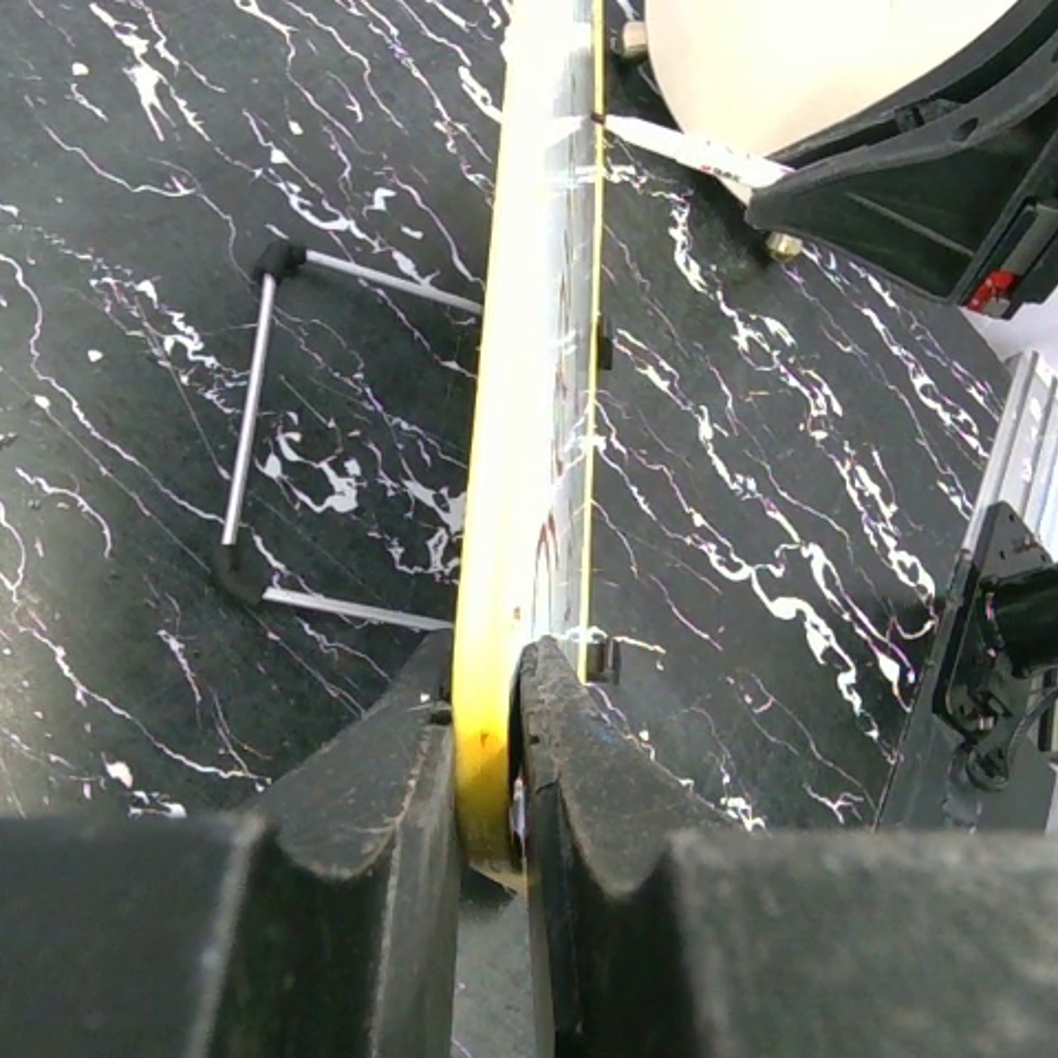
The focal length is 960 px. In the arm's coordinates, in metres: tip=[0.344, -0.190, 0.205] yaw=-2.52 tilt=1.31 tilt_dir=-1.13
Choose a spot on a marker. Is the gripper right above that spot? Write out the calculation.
Marker: pixel (686, 148)
Going straight down, the gripper lands at: (147, 784)
Offset right in the picture ≈ 0.124 m
Offset up in the picture ≈ 0.218 m
Picture right, in the arm's axes = (cos(yaw), sin(yaw)) = (cos(-2.52), sin(-2.52)) = (-0.813, -0.582)
Picture up, in the arm's axes = (-sin(yaw), cos(yaw)) = (0.582, -0.813)
Move = offset right * picture right + offset up * picture up = 0.124 * (-0.813, -0.582) + 0.218 * (0.582, -0.813) = (0.026, -0.249) m
New position = tip + move = (0.344, -0.190) + (0.026, -0.249) = (0.370, -0.439) m
Length of the move = sqrt(0.026^2 + (-0.249)^2) = 0.250 m
Lined up (within 0.02 m)? 0.250 >= 0.02, so no
